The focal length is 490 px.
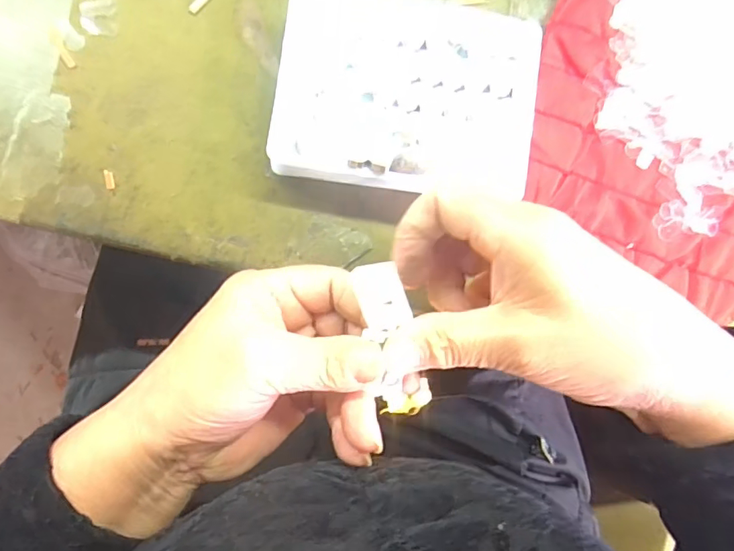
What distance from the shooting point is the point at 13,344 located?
895 mm

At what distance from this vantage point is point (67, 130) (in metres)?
0.248

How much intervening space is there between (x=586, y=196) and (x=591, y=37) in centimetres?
9.2

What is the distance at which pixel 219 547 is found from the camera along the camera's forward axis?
0.489 ft

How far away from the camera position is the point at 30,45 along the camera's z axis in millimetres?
248

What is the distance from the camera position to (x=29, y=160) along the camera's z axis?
0.242 meters

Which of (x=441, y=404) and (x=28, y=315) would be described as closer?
(x=441, y=404)

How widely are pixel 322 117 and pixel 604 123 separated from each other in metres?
0.166

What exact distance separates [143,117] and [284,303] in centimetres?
13.1

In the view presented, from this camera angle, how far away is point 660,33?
0.295 m

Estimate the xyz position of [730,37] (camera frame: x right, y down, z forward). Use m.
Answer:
(0.216, -0.142, 0.306)

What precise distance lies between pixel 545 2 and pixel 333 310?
8.86 inches

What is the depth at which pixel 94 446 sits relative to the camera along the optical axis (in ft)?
0.627

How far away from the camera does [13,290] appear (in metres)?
0.894

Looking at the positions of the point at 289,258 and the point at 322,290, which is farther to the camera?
the point at 289,258

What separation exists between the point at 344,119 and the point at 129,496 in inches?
7.54

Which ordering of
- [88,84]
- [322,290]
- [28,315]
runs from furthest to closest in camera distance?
[28,315] → [88,84] → [322,290]

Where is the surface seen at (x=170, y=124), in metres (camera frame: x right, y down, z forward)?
(-0.104, -0.079, 0.256)

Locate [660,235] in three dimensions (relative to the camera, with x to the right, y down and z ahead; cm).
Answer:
(16.7, -2.3, 29.1)

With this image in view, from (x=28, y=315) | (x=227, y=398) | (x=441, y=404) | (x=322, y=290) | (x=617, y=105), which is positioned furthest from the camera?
(x=28, y=315)

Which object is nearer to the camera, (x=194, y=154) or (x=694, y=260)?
(x=194, y=154)

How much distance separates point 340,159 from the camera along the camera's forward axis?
24.0 centimetres

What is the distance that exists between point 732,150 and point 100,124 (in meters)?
0.358
